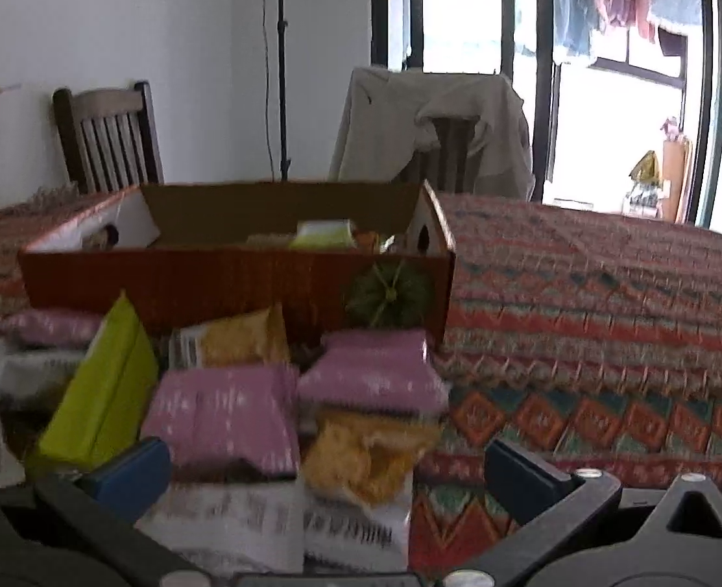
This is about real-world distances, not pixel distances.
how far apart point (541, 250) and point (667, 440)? Approx. 32.5 centimetres.
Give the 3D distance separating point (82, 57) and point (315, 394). Approx. 112.9 centimetres.
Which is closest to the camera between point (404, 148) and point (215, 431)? Point (215, 431).
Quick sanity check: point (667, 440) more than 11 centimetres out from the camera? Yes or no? Yes.
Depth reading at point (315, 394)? Approx. 23.5 centimetres.
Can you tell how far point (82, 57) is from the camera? Approx. 92.1 centimetres.
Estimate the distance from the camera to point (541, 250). Approx. 52.7 centimetres.
